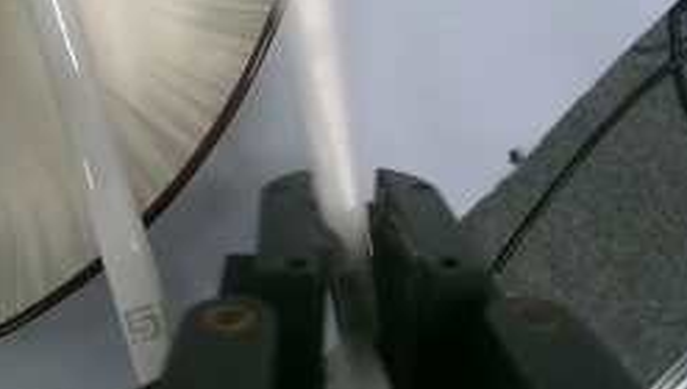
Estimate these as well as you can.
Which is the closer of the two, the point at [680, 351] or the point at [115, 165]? point at [115, 165]
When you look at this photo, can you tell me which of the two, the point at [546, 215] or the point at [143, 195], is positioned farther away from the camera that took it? point at [546, 215]
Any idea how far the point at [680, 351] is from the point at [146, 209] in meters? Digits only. 1.026
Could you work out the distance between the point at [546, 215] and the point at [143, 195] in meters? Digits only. 0.832
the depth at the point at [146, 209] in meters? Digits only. 0.093
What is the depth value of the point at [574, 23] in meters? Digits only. 0.136
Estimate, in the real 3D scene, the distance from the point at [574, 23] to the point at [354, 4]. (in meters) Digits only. 0.049
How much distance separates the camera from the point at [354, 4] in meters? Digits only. 0.126
